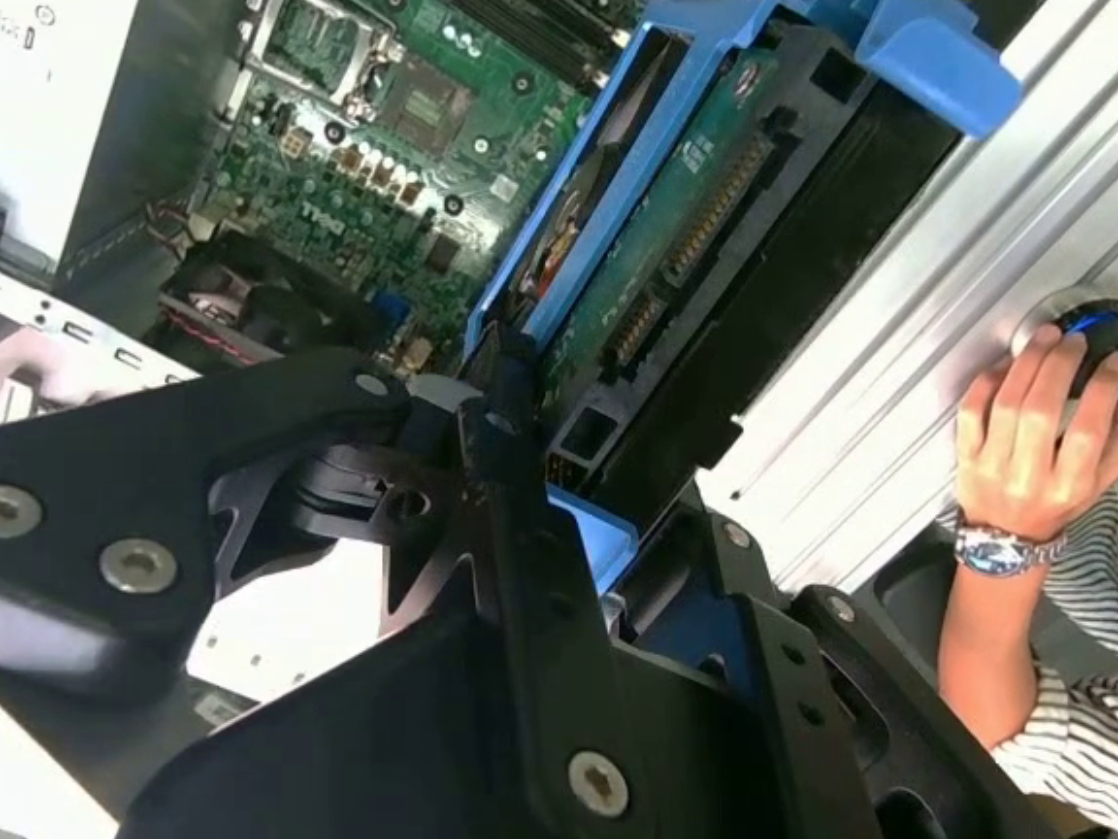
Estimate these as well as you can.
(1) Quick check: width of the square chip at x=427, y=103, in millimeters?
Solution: about 41 millimeters
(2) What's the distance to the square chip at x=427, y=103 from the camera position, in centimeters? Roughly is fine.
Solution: about 41 centimeters
